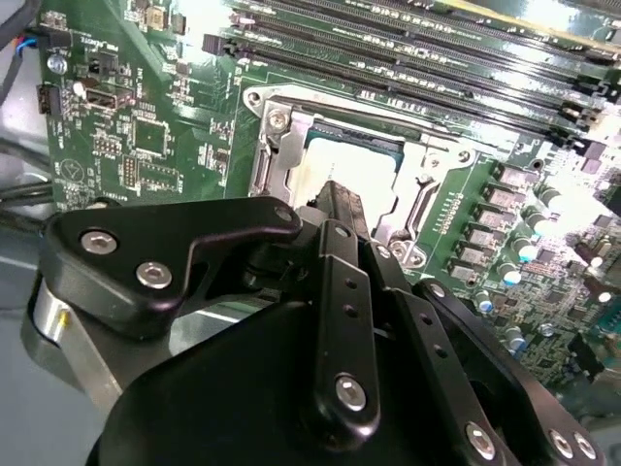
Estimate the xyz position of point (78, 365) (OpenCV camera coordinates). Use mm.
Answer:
(-44, 26, 72)

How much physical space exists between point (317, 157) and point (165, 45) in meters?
0.079

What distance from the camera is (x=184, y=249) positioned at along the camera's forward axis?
83 millimetres

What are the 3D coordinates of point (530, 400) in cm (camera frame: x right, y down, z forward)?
(5.1, 4.0, 8.8)

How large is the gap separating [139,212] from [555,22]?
15.9cm

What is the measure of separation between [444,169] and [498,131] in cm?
2.6

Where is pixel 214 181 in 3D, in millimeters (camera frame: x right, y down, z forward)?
(-46, -24, 187)

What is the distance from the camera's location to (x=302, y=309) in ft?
0.295

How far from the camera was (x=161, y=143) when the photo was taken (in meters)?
0.181

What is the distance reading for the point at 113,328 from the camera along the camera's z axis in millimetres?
71

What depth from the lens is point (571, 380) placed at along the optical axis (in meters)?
0.221

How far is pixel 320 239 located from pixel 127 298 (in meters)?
0.058

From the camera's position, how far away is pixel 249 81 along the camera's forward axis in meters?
0.163

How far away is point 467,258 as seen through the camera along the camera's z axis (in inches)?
7.30

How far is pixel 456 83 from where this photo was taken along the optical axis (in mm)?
153

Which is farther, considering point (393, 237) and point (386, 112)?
point (393, 237)

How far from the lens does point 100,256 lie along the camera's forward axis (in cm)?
7.1

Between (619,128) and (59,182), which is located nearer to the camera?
(619,128)

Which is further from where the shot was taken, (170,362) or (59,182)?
(59,182)

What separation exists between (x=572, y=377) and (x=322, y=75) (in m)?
0.217

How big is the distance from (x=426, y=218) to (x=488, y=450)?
13.0 cm

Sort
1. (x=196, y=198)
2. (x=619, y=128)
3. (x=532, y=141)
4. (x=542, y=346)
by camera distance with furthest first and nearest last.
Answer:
(x=542, y=346) > (x=196, y=198) > (x=532, y=141) > (x=619, y=128)

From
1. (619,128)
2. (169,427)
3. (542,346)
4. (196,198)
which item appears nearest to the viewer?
(169,427)
